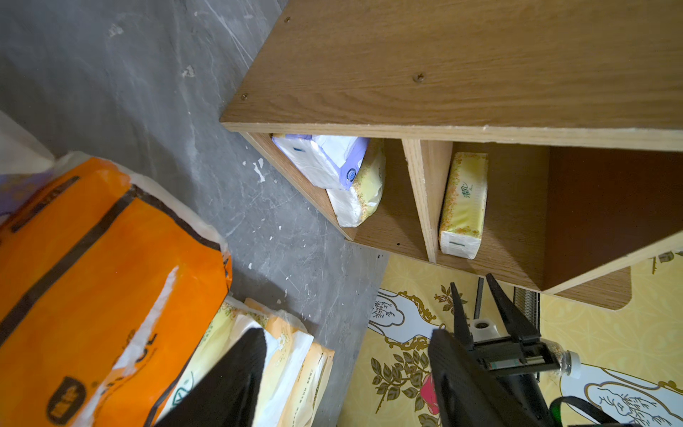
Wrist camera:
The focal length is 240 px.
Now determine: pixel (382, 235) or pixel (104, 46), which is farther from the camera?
Pixel (382, 235).
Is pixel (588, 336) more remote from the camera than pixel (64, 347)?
Yes.
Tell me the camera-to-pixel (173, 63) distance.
6.9 inches.
